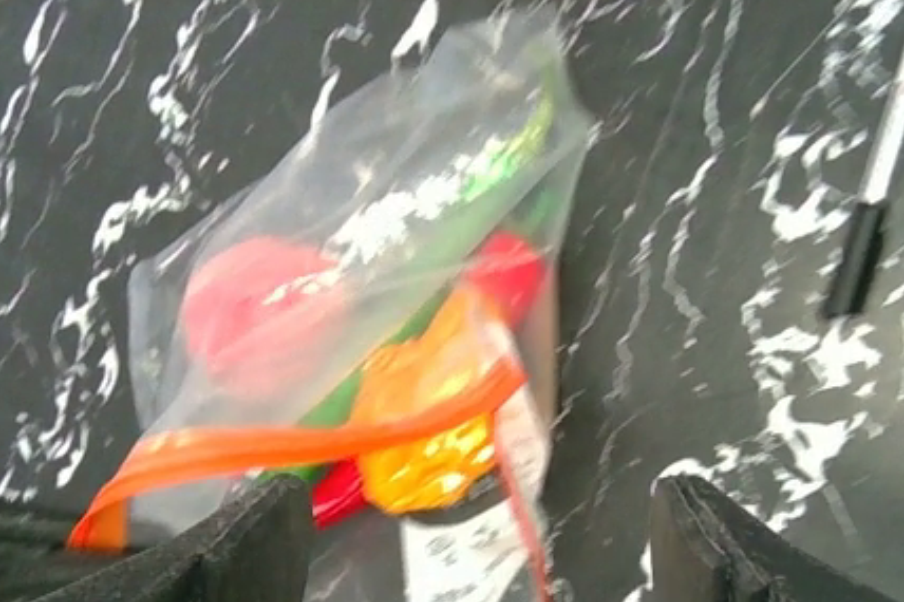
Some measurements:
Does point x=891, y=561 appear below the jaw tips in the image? yes
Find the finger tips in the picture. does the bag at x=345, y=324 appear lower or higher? higher
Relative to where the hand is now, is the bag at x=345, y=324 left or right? left
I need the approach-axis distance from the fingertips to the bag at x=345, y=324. around 17.8 centimetres
